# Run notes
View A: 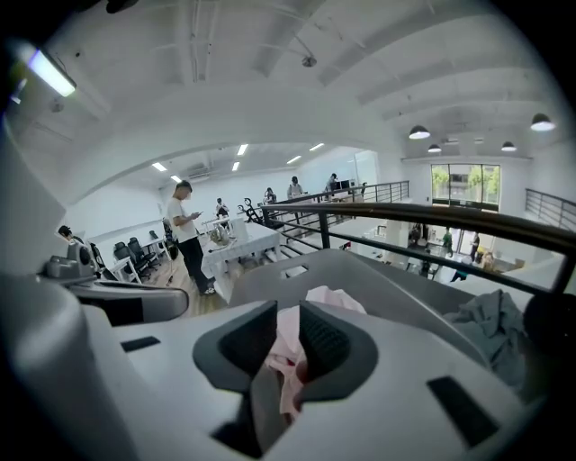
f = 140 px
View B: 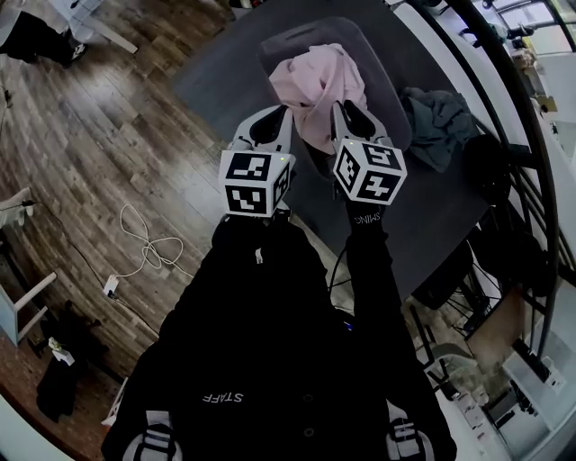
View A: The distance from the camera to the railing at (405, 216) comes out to 1.7 ft.
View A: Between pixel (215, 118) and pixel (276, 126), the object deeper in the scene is pixel (276, 126).
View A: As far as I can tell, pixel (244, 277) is 0.9 ft from the camera.
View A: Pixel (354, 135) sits 10.1 ft from the camera.
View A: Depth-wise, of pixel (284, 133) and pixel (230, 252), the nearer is pixel (230, 252).
